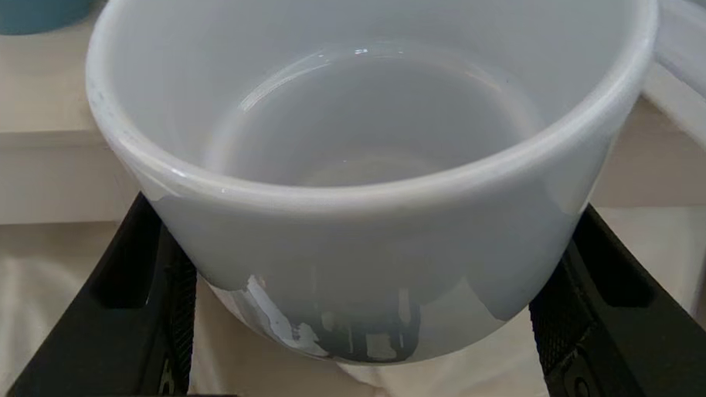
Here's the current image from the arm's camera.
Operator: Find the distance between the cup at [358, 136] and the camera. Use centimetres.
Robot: 13.1cm
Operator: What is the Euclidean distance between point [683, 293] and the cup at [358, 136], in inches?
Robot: 27.8in
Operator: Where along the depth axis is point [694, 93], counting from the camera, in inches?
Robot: 12.7in
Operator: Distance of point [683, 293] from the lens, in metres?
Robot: 0.681m
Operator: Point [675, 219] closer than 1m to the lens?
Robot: yes
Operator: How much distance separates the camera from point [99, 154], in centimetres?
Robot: 38.3cm
